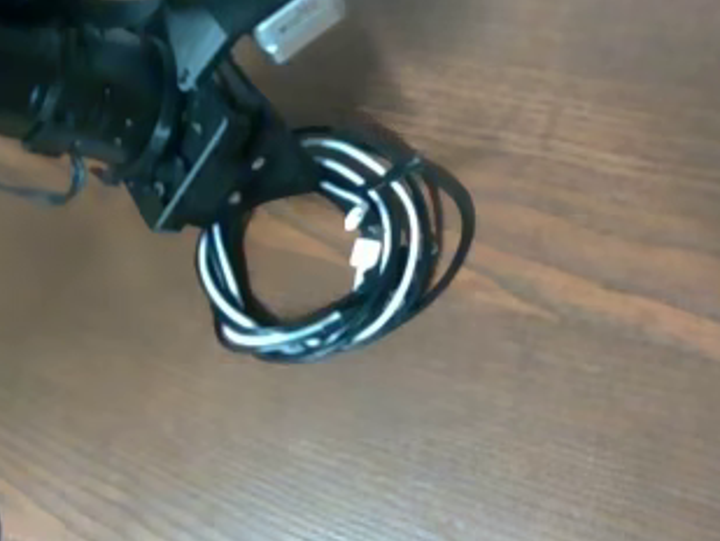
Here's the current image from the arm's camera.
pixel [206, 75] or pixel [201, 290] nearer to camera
The nearer one is pixel [206, 75].

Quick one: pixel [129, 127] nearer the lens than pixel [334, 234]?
Yes

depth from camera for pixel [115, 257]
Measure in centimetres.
It's 44.4cm away.

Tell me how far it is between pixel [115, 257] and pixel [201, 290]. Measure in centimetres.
roughly 6.4cm

